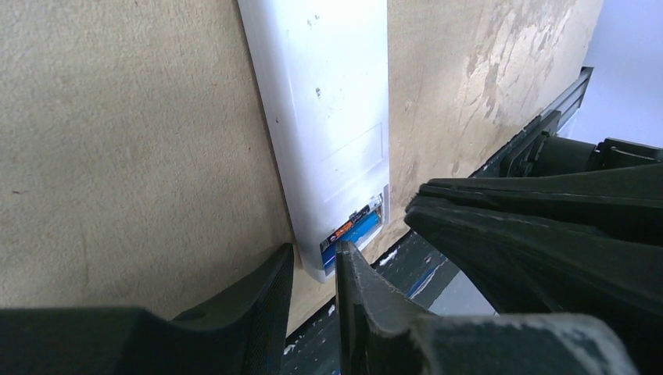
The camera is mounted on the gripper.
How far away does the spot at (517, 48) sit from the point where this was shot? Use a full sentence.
The distance between the lens and the spot at (517, 48) is 28.8 centimetres.
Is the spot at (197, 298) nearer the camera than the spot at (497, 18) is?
yes
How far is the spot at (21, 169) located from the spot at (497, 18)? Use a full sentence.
A straight line from the spot at (21, 169) to the spot at (497, 18) would be 27.2 centimetres long.
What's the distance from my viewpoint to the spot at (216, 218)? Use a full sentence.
The depth of the spot at (216, 218) is 11.7 centimetres.
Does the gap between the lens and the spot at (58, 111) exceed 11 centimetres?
no
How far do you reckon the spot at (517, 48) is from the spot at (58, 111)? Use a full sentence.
The spot at (517, 48) and the spot at (58, 111) are 32.3 centimetres apart.
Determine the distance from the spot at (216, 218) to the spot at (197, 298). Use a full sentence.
In the real scene, the spot at (216, 218) and the spot at (197, 298) are separated by 3.2 centimetres, point to point.
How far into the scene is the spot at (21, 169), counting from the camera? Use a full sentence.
The spot at (21, 169) sits 7.4 centimetres from the camera.
